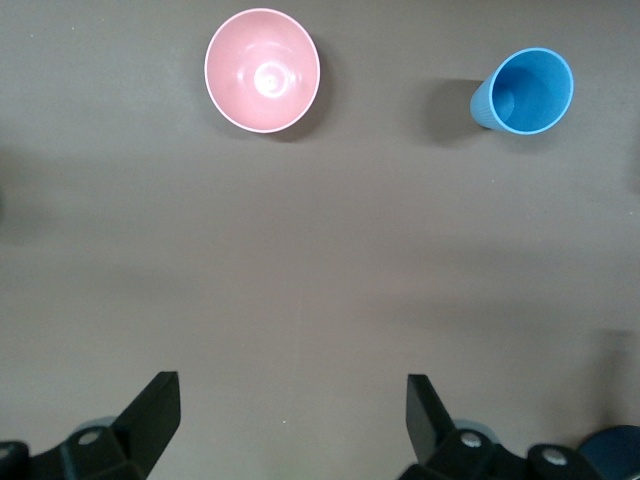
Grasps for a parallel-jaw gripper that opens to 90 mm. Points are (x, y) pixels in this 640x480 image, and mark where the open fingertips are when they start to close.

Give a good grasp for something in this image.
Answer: [[468, 106], [496, 100]]

